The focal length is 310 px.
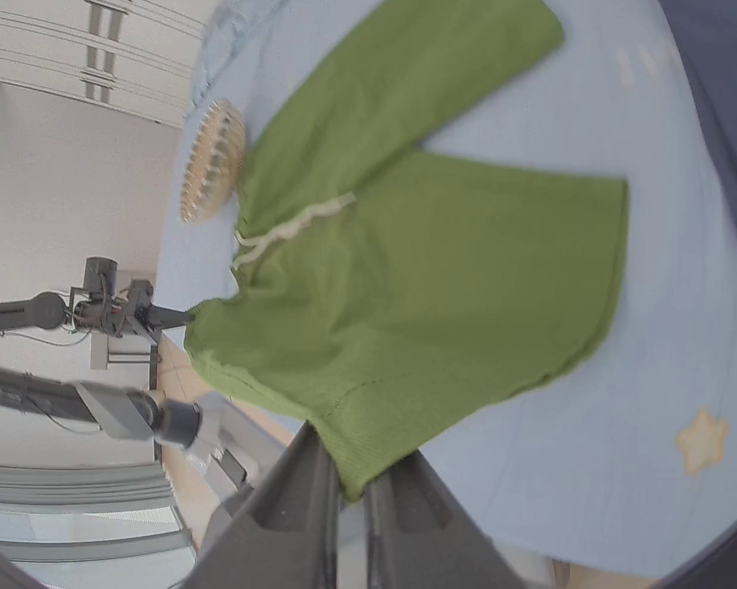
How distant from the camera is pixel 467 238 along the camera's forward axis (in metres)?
0.215

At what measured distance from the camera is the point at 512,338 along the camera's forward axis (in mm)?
182

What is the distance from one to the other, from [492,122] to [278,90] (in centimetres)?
44.5

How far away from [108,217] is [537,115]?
3.223 meters

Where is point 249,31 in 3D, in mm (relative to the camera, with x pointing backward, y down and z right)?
(-653, -748, -335)

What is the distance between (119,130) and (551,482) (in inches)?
119.73

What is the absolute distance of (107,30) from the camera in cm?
90.3

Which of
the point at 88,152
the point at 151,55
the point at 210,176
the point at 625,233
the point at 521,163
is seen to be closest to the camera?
the point at 625,233

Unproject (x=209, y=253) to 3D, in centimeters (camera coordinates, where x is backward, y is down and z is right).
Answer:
(-65.2, -9.0, -36.6)

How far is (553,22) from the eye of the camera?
6.32 inches

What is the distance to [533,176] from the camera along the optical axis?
19.5cm

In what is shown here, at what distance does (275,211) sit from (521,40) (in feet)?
1.117

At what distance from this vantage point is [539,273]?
0.181m

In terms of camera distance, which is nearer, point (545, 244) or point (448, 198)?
point (545, 244)

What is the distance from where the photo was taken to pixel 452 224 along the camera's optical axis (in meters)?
0.223

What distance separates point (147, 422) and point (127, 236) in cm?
288.2

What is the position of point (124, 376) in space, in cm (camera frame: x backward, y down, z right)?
(-265.6, 94.7, -253.7)

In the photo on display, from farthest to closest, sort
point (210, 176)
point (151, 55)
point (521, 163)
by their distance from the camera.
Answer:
1. point (151, 55)
2. point (210, 176)
3. point (521, 163)

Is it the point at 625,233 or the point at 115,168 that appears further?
the point at 115,168

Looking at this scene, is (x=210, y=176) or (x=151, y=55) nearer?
(x=210, y=176)

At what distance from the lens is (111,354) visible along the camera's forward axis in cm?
253.7

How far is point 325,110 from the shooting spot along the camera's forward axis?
0.328 metres

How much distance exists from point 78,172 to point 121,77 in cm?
104.0
